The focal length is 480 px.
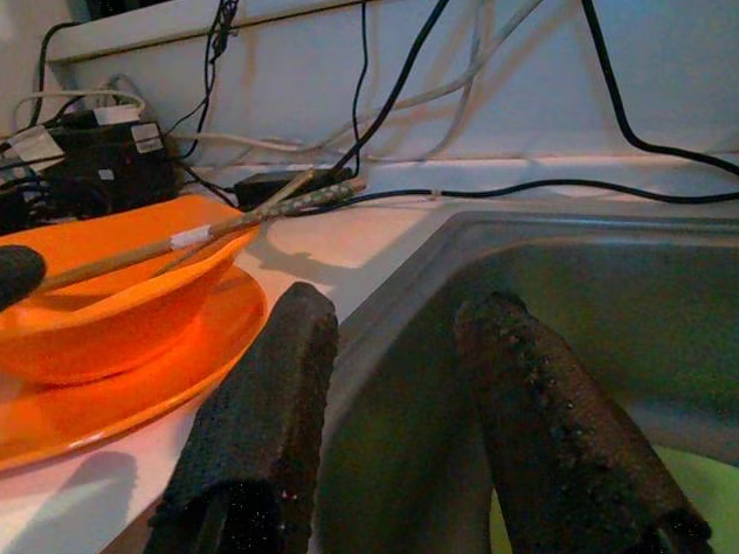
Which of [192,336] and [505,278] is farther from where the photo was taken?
[505,278]

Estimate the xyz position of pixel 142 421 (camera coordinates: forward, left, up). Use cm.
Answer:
(18.1, 8.9, -5.6)

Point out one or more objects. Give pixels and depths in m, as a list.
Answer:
- orange plate (137,383): 0.231 m

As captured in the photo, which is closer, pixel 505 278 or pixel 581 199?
pixel 505 278

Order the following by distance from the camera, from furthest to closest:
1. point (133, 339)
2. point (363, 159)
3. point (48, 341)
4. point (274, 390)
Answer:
point (363, 159) → point (133, 339) → point (48, 341) → point (274, 390)

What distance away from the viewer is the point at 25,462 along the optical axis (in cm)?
17.9

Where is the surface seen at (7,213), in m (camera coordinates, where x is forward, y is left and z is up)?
(0.454, 0.356, 0.063)

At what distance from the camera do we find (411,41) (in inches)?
17.14

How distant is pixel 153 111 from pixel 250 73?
197 mm

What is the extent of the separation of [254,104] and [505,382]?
56.2cm

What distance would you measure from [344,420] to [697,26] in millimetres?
388

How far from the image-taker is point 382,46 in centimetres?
45.2

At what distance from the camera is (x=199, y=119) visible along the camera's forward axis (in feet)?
2.03

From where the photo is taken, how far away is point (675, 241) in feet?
1.11

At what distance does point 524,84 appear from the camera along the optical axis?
0.42m

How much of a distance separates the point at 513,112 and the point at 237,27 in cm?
32.6

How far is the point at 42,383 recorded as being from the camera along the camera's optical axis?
0.24 meters

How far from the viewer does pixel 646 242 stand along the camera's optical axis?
347 millimetres
